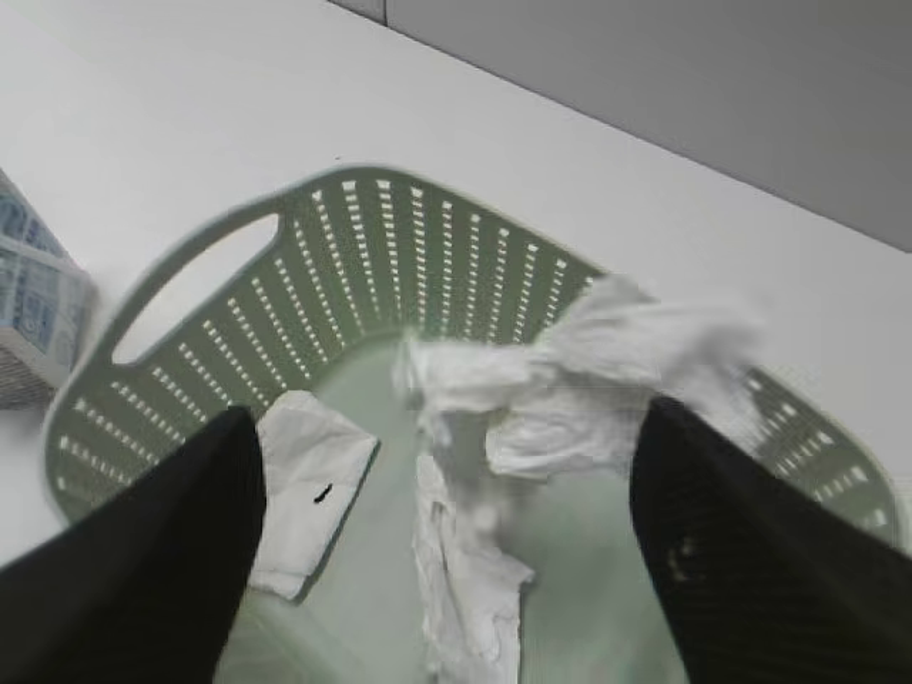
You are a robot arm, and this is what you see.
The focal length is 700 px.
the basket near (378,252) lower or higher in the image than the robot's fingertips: higher
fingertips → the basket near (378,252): 14.5 cm
